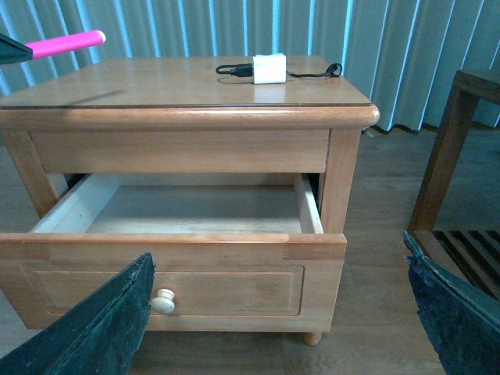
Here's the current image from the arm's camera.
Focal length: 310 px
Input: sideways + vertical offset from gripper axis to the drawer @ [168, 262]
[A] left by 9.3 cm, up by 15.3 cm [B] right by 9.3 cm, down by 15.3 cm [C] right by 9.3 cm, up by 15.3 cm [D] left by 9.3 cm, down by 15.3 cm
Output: D
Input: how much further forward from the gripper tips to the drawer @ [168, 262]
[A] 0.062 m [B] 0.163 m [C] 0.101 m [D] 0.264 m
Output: B
